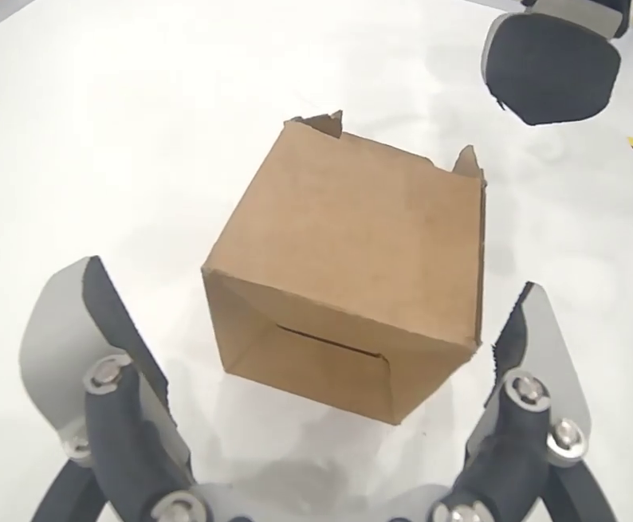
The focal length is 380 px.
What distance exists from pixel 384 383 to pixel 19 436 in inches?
5.68

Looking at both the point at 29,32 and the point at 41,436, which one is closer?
the point at 41,436

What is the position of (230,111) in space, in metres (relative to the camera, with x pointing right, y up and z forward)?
(-0.065, 0.113, 0.290)

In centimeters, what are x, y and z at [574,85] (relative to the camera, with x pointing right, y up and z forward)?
(10.8, 7.4, 15.4)

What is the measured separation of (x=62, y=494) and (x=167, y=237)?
155mm

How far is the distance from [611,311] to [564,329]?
4.2 centimetres

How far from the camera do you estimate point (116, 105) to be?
0.915 feet

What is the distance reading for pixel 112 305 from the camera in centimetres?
9.4

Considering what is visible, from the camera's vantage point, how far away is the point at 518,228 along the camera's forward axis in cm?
25.2

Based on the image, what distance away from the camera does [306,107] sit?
30.5cm

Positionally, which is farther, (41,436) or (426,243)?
(41,436)

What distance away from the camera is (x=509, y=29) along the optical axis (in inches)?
5.90

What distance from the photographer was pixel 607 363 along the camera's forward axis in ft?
0.642

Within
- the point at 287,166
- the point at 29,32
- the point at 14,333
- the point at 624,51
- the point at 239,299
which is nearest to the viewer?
the point at 239,299

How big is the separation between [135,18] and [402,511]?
17.78 inches

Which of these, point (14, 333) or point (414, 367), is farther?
point (14, 333)

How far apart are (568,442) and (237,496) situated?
0.216 ft

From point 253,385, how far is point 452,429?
91 mm

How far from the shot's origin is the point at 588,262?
240 millimetres

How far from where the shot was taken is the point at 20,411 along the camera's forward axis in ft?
0.495

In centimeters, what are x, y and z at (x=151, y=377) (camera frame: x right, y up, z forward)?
(-4.0, -2.8, 9.1)

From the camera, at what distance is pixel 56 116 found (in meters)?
0.264

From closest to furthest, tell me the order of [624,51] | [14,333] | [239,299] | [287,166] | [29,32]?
1. [239,299]
2. [287,166]
3. [14,333]
4. [29,32]
5. [624,51]
